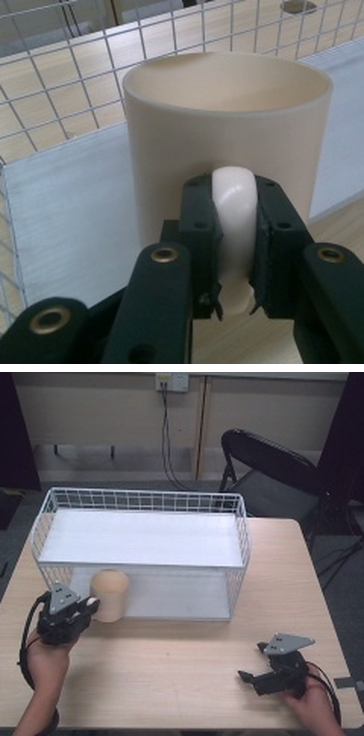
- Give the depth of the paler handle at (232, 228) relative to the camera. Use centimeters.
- 8.6cm
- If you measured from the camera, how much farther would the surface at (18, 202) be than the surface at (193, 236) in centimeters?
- 15.2cm
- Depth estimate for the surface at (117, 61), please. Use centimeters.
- 37.8cm
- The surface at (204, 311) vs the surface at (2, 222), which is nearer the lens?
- the surface at (204, 311)
